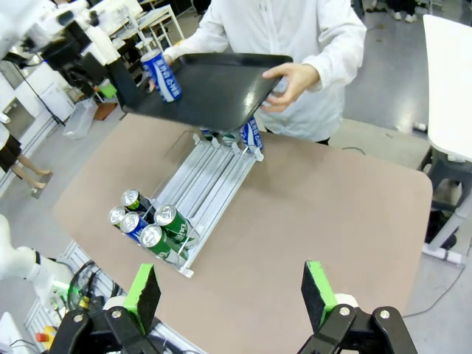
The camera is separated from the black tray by 23.0 inches.
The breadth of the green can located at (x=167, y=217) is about 1.9 inches.
